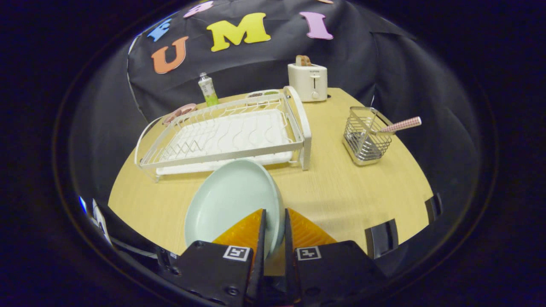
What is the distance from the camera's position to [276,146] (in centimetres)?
21.6

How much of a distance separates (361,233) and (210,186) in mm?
268

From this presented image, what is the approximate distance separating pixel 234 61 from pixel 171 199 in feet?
2.679

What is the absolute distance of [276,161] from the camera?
0.862 feet

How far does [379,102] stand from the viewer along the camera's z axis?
0.674 metres

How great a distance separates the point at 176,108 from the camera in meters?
0.725

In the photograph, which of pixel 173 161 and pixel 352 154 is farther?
pixel 352 154

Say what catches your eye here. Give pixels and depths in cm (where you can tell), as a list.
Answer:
- spoon [398, 125]
- white toaster [308, 81]: 40.3 cm
- small bottle [208, 89]: 46.6 cm
- dish rack [222, 136]: 35.3 cm
- desk [341, 187]: 22.2 cm
- wire basket [367, 136]

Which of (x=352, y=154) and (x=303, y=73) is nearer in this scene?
(x=352, y=154)

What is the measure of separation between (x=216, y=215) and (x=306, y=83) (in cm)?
50.5

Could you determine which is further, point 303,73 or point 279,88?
point 279,88

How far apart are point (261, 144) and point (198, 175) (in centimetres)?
16.8

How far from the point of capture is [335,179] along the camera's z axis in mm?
236

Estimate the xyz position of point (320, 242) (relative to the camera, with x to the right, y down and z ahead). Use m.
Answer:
(0.030, 0.069, 0.074)

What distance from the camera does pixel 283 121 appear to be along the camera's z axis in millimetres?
381

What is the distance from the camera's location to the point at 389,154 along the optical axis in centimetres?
26.2

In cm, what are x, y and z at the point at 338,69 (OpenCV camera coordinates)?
(37.6, -62.2, 60.8)

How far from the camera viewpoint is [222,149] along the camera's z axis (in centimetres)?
30.9
